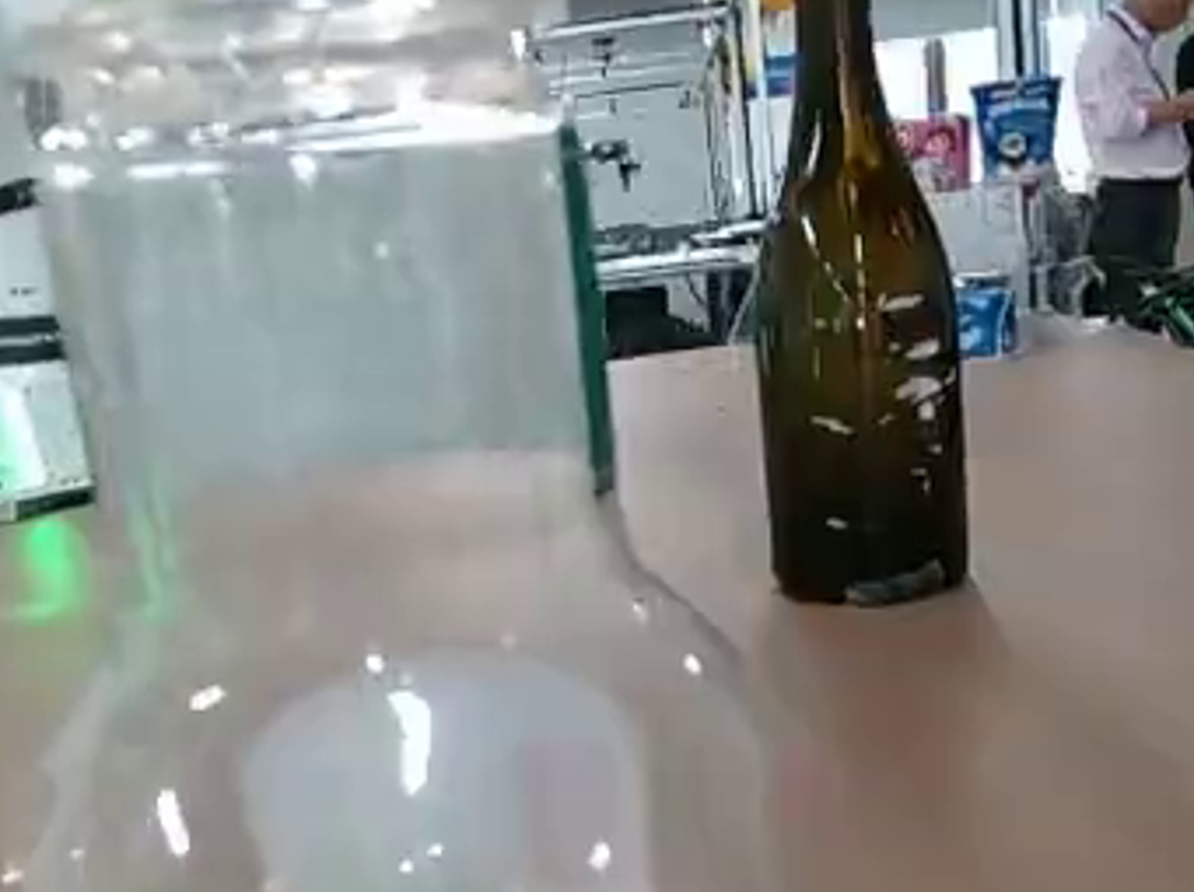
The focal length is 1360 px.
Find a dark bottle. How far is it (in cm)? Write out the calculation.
Pixel: (863, 309)
Endpoints: (768, 241), (932, 229)
Apparent size = sqrt((932 - 768)^2 + (241 - 229)^2) = 164 px
Real size: about 6.7 cm
Distance from the camera = focal length * real size / apparent size = 1360 * 6.7 / 164 = 55.6 cm
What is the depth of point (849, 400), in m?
0.552
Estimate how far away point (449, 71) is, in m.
0.093
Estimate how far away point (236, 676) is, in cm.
9.5
